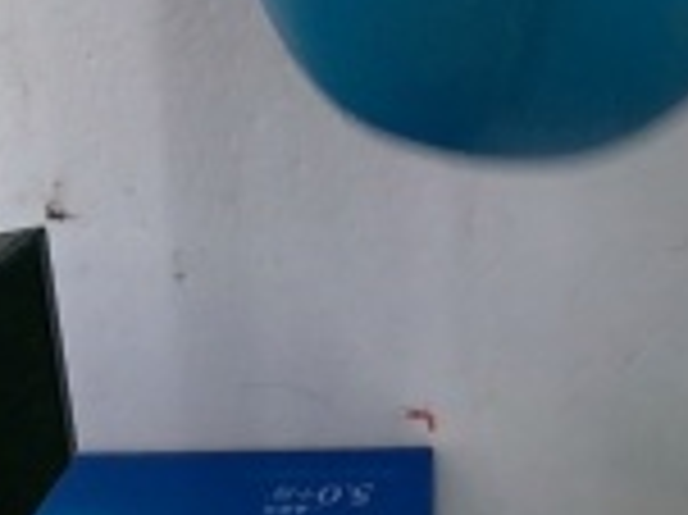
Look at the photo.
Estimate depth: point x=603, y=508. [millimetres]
338 mm
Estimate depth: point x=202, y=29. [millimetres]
296 mm
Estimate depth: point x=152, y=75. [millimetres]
302 mm
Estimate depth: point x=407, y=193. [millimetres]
307 mm
